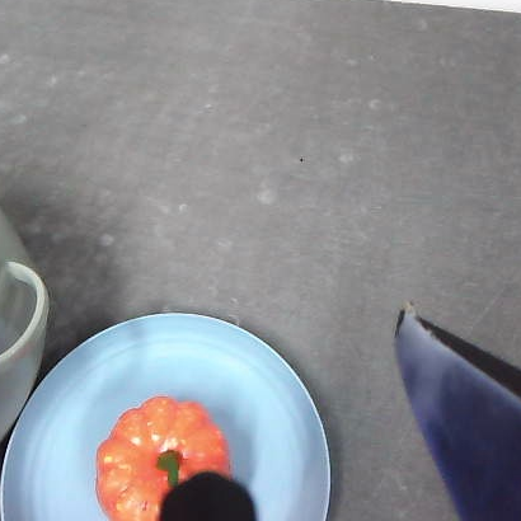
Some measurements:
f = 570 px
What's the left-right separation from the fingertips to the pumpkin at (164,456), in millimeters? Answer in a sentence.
The left-right offset of the pumpkin at (164,456) with respect to the end effector is 18 mm to the left.

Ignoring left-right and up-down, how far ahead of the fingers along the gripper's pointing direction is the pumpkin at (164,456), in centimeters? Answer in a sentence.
The remaining forward travel before the fingers are even with the pumpkin at (164,456) is 13.0 cm.

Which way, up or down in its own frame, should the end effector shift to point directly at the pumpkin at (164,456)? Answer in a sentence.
In the end effector's frame, pointing straight at the pumpkin at (164,456) requires the gripper to move down.

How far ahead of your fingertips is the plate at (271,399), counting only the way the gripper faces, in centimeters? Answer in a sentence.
Along where the gripper points, the separation between its tips and the plate at (271,399) is 20.1 cm.

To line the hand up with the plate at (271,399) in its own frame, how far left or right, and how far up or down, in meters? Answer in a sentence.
The in-plane displacement from the gripper axis to the plate at (271,399) amounts to 0.050 m to the right and 0.185 m down.

